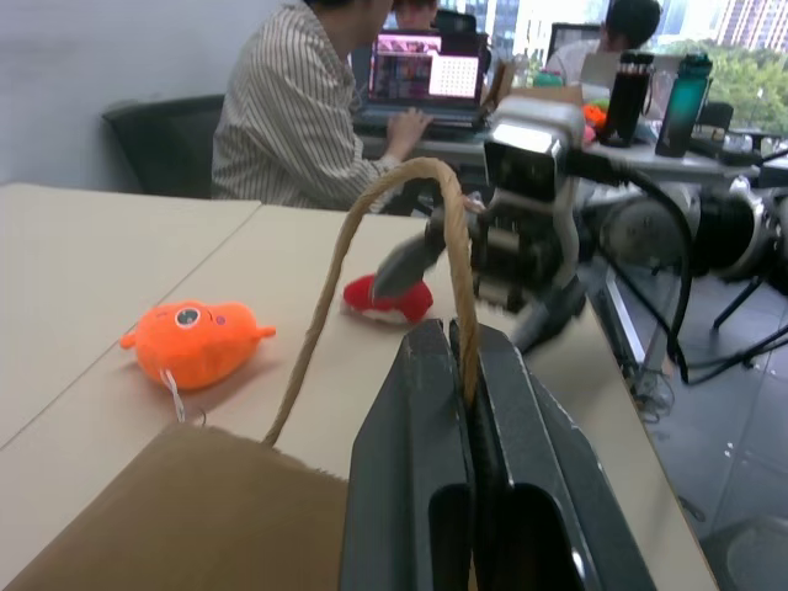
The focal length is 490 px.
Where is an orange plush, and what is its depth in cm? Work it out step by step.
Location: (195, 341)
Edge pixels: (151, 376), (234, 303)
Apparent size = √((234 - 151)² + (376 - 303)²) = 111 px
Real size ≈ 8.1 cm
Depth = focal length × real size / apparent size = 490 × 8.1 / 111 = 35.8 cm
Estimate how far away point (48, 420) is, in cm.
33.7
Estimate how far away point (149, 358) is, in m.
0.340
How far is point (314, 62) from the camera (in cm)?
94.5
